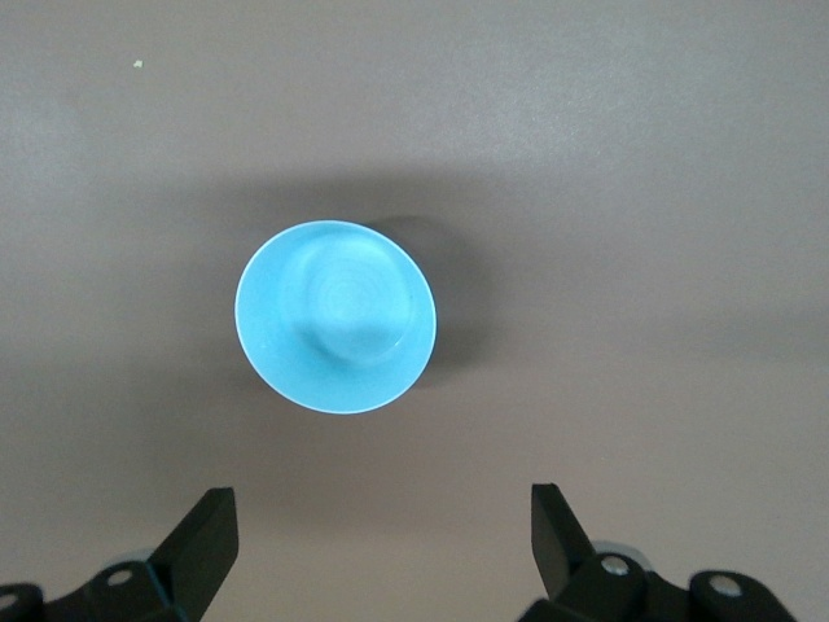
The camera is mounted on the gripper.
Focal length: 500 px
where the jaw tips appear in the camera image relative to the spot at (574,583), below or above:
Above
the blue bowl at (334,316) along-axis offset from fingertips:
18 centimeters
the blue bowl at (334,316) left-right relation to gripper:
Left
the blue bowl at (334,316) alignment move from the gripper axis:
Left by 4 centimeters, then up by 4 centimeters
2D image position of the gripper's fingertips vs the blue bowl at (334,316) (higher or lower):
Lower
